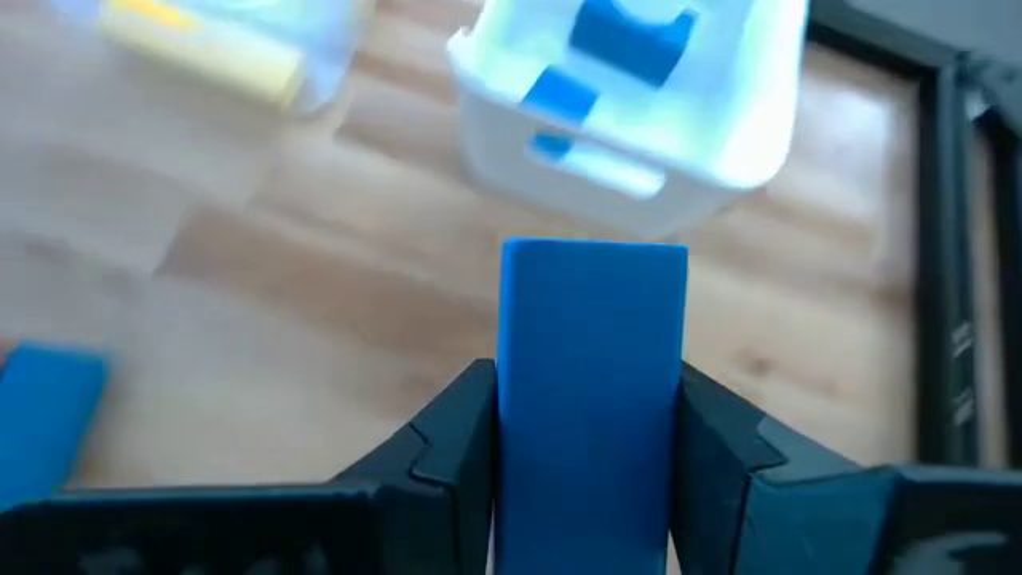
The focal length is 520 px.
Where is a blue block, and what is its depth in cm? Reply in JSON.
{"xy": [591, 293], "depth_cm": 8.4}
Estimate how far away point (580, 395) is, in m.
0.084
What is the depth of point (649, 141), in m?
0.294
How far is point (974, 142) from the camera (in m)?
0.317
